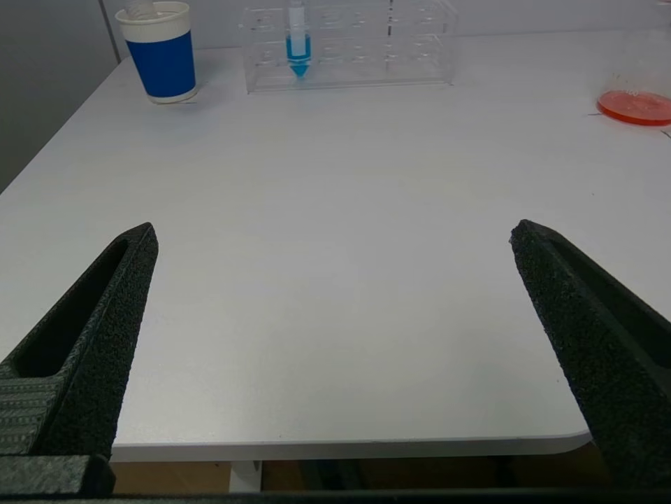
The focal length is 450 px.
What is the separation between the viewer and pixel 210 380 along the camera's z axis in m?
0.239

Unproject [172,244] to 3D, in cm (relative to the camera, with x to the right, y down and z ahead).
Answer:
(-11.9, -0.5, 32.2)

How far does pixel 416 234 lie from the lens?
12.89 inches

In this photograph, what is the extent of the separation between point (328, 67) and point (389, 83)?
0.077 metres

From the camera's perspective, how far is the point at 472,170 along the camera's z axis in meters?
0.391

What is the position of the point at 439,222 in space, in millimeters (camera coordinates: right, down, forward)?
(76, -22, 338)

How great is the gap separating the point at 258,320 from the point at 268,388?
4.7 cm

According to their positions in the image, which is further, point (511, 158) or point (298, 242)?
point (511, 158)

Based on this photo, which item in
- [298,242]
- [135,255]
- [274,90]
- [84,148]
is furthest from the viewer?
[274,90]

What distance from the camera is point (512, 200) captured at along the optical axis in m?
0.357

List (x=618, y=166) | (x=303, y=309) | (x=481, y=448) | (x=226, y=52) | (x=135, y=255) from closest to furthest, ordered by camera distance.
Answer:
(x=135, y=255)
(x=481, y=448)
(x=303, y=309)
(x=618, y=166)
(x=226, y=52)

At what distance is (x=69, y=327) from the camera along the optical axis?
8.3cm

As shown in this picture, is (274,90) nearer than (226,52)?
Yes

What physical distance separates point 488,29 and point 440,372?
590 mm

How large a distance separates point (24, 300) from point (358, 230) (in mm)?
232

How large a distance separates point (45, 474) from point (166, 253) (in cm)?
27.4

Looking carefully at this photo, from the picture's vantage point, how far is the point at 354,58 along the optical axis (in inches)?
22.32

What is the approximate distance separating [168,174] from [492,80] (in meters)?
0.384

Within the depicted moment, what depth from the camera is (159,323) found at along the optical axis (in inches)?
10.58

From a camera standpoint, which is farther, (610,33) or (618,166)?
(610,33)

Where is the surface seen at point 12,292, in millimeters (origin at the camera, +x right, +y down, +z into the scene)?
(-217, 27, 287)

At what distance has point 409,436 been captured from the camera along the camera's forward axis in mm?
218

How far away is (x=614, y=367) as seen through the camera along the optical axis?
8.4 centimetres
